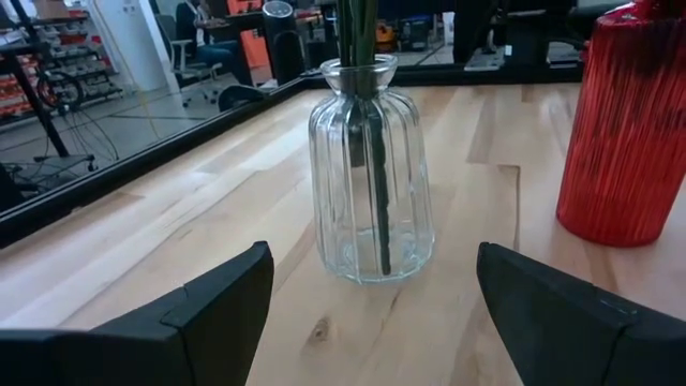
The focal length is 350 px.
<question>Let me know the depth of the surface at (310, 220). Round it.</question>
<answer>10 inches</answer>
<question>Depth reading at the surface at (161, 67)? Round it.</question>
<answer>208 inches</answer>
<question>How far is the surface at (668, 193) away from the surface at (26, 249)? Round it.</question>
<answer>17 inches</answer>
<question>The surface at (458, 179) vs the surface at (668, 193): how much deeper into the scene is the first? Round it.</question>
<answer>4 inches</answer>
<question>depth of the surface at (26, 249)
Round it.</question>
<answer>10 inches</answer>
<question>The surface at (600, 33) is further than the surface at (602, 310) by how much? Round it.</question>
<answer>4 inches</answer>
